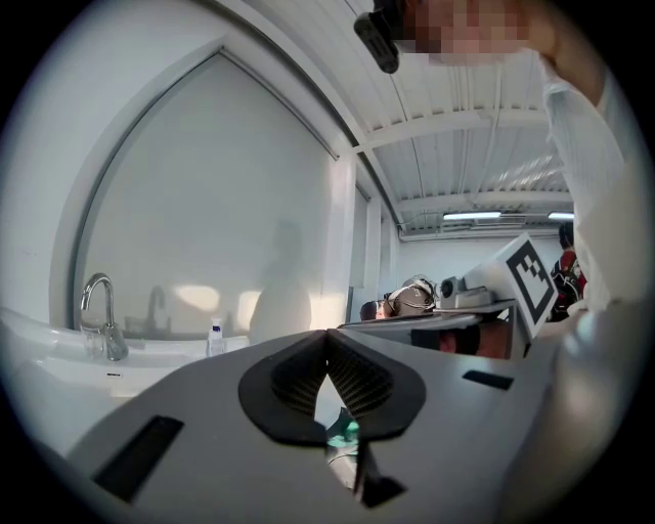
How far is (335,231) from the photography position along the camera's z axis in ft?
4.541

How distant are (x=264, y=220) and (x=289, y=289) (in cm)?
46.5

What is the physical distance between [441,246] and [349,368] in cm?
413.0

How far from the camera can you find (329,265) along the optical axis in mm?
1342

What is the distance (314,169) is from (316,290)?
104.7cm

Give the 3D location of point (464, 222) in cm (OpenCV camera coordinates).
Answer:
(312.5, -83.1, 273.6)

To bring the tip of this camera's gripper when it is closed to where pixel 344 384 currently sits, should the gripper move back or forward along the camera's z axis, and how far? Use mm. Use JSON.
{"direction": "back", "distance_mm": 26}

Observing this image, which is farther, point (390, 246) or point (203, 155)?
point (390, 246)

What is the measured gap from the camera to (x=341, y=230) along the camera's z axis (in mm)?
1364

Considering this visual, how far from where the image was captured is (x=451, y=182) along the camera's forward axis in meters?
1.862

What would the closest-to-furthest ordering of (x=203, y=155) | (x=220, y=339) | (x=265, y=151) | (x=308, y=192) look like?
(x=220, y=339) < (x=203, y=155) < (x=265, y=151) < (x=308, y=192)

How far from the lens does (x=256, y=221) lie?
2.635 ft

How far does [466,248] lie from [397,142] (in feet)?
9.814

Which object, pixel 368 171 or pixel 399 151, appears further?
pixel 368 171

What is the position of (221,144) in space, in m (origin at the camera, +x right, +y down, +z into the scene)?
(-0.532, -0.587, 0.590)

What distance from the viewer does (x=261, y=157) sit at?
802mm

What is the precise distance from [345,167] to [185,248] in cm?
155.9

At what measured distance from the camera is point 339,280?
1289 mm

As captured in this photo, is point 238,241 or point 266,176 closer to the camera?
point 238,241

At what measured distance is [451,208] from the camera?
2.476 meters

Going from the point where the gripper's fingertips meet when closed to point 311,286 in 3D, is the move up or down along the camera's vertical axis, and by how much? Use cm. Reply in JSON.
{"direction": "down", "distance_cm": 15.8}

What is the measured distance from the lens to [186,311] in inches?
19.59

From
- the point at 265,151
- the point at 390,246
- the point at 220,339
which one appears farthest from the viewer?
the point at 390,246

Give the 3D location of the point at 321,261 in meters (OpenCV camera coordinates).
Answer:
(-0.032, 0.018, 1.318)

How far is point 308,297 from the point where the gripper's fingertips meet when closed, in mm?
1092

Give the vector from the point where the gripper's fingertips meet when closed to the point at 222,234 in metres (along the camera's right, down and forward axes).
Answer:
(-0.496, -0.170, 0.538)

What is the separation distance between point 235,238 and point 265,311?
0.442m
